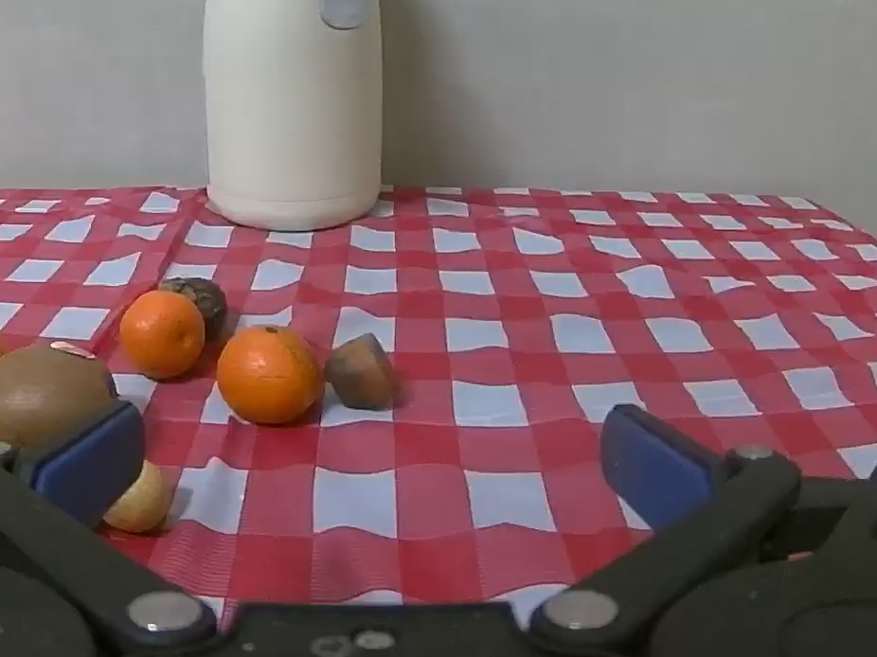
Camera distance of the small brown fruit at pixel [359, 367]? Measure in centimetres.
Approx. 28.4 cm
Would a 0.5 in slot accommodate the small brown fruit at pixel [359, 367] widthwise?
No
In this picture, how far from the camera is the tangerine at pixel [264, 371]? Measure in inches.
Approx. 10.7 in
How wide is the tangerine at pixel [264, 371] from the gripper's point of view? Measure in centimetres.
Approx. 4.2 cm
